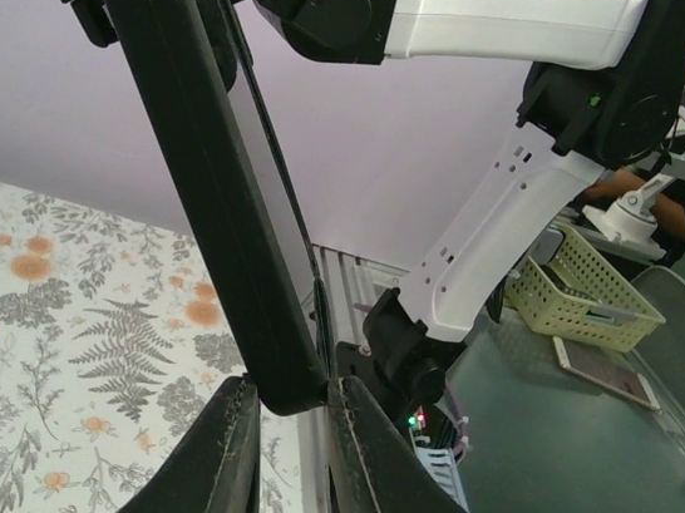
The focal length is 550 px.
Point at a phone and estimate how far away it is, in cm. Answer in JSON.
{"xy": [585, 361], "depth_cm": 81.6}
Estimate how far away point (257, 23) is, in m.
0.673
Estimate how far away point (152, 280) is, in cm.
64.6
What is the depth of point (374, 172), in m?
0.785
